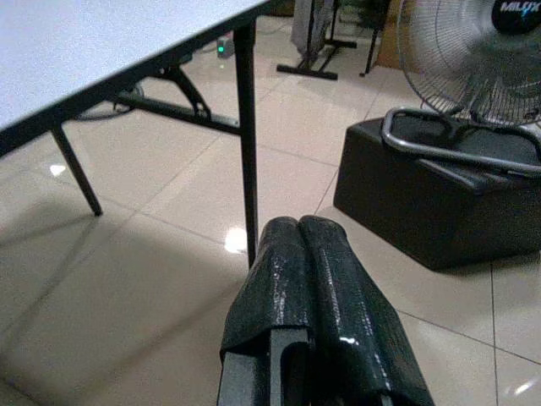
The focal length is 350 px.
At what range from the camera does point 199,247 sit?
1.011 metres

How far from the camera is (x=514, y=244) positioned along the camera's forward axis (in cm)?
97.6

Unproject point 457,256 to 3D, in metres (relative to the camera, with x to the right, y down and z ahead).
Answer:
(0.501, 0.148, 0.948)

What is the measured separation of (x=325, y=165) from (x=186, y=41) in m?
1.030

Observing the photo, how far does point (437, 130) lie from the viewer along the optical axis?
94.4 cm

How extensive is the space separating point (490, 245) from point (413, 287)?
24.3 centimetres

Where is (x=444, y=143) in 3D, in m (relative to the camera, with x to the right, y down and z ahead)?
(0.438, -0.154, 0.894)

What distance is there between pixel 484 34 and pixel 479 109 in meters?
0.188

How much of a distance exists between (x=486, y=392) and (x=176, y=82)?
91.2 cm

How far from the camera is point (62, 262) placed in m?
0.952

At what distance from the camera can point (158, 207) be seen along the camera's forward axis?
3.671 feet

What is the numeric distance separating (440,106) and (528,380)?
0.671 metres

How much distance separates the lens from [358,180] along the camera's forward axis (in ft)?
3.359

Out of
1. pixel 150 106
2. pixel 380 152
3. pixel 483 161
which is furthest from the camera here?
pixel 380 152

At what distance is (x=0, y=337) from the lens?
82.0 cm

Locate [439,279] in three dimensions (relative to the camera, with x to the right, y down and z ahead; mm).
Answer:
(461, 214, 967)

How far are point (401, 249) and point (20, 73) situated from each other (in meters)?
0.982

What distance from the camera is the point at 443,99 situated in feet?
2.779

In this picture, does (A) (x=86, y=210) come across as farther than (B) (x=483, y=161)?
Yes

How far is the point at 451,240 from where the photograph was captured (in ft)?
2.935

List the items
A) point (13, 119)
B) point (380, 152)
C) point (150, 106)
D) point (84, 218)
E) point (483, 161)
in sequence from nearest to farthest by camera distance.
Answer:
point (13, 119) → point (150, 106) → point (483, 161) → point (380, 152) → point (84, 218)

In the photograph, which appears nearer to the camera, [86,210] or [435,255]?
[435,255]

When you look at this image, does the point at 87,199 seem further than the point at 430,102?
Yes
